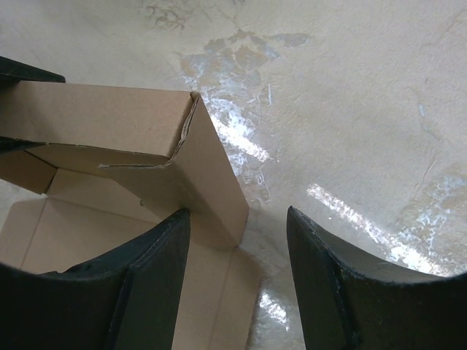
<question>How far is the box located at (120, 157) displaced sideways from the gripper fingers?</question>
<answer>0.047 metres left to line up with the box located at (120, 157).</answer>
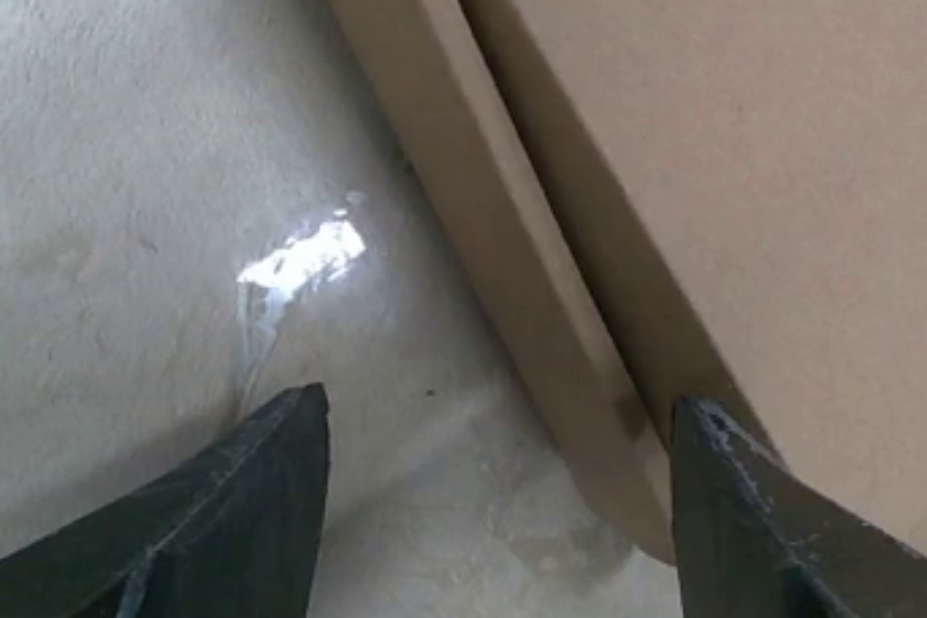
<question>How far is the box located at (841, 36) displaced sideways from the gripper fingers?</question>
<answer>0.051 metres right to line up with the box located at (841, 36).</answer>
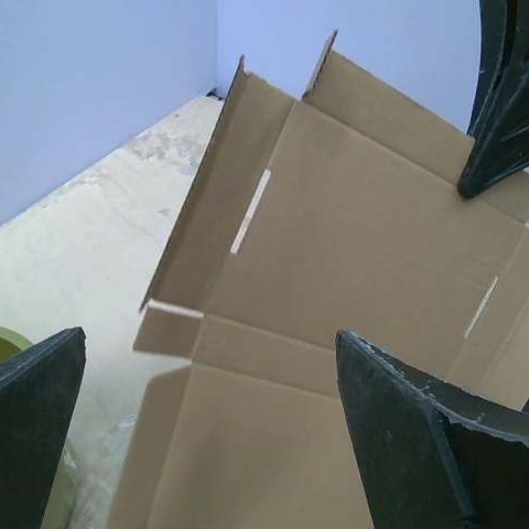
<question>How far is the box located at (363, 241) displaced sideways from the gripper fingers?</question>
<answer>0.089 metres right to line up with the box located at (363, 241).</answer>
